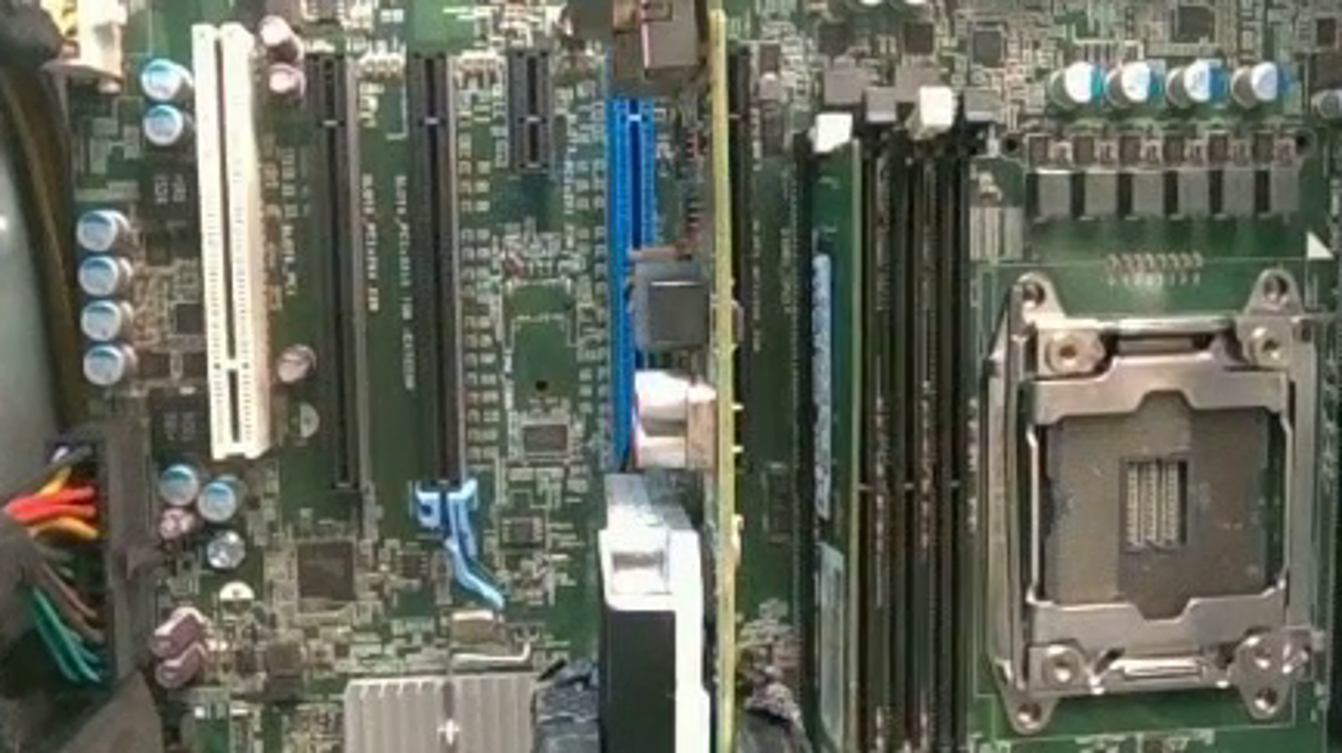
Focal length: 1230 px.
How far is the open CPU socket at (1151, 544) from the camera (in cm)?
27.7
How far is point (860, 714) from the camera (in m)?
0.27
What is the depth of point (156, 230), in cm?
25.2
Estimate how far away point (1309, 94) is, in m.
0.27
